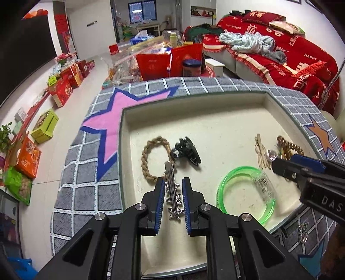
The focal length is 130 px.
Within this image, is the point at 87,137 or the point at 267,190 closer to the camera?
the point at 267,190

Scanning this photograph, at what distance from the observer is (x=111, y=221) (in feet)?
0.208

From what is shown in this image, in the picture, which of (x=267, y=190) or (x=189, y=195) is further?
(x=267, y=190)

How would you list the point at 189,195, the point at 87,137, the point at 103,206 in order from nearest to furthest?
the point at 189,195, the point at 103,206, the point at 87,137

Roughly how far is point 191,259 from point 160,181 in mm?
91

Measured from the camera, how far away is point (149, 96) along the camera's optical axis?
0.265 metres

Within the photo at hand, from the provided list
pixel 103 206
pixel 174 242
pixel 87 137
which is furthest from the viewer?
pixel 87 137

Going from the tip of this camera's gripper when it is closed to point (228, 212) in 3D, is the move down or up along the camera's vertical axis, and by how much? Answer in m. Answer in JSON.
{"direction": "down", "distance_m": 0.036}

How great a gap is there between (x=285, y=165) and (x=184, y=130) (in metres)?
0.145

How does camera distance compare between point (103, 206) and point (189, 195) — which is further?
point (103, 206)

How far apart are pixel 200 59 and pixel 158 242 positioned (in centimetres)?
77.0

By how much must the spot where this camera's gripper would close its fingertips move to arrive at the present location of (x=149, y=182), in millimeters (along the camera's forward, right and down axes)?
(22, -28, 6)

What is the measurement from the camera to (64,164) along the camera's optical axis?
170mm

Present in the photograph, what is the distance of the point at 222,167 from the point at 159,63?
54.2 cm

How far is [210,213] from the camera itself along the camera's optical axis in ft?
0.231

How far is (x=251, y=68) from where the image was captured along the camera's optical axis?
937 mm

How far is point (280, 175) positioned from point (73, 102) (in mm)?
2045

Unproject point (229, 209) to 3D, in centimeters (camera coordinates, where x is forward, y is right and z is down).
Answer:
(12.6, 6.0, 6.8)

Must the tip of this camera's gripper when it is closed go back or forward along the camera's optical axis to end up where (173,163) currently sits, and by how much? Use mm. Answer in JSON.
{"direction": "forward", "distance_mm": 29}

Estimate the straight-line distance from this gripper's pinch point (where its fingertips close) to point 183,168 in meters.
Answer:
0.033

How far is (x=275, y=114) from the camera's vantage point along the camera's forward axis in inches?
8.30

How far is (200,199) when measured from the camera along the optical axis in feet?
0.285

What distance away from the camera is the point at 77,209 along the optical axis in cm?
12.8

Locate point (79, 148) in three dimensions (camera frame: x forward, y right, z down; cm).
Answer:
(18.7, -16.3, 0.1)

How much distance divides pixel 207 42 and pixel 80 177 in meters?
2.171

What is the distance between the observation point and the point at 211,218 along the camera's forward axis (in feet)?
0.217

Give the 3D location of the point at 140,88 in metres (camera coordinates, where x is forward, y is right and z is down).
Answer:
(0.284, -0.078, -0.140)
